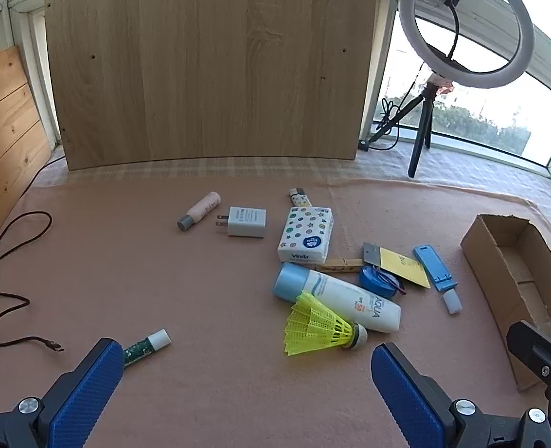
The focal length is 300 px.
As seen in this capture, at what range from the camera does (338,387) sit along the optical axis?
25.1 centimetres

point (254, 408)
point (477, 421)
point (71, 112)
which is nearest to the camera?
point (477, 421)

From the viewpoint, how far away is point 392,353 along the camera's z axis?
9.4 cm

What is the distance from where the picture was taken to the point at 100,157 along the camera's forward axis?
1.552 ft

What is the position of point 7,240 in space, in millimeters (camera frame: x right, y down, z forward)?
(-415, 12, 328)

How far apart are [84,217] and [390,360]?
43.7 centimetres

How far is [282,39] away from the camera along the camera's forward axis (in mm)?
417

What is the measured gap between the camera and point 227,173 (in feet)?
1.59

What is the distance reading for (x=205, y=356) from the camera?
261 mm

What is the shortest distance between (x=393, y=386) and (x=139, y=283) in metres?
0.30

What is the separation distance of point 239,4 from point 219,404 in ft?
1.72

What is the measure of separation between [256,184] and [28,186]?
0.44 metres

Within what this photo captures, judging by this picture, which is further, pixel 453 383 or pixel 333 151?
pixel 333 151

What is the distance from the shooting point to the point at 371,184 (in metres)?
0.50

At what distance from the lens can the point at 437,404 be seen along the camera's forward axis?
65 mm

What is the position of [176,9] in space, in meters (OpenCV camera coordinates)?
(-0.141, -0.339, 0.360)

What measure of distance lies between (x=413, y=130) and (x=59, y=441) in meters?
0.81

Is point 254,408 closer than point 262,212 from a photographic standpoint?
Yes

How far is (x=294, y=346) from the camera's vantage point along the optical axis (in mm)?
255

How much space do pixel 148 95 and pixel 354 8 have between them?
0.37 meters

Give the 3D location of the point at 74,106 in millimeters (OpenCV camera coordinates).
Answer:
(-342, -216, 408)

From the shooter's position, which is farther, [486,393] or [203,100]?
[203,100]

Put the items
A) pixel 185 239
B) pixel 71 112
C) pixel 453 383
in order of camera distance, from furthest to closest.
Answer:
pixel 71 112
pixel 185 239
pixel 453 383
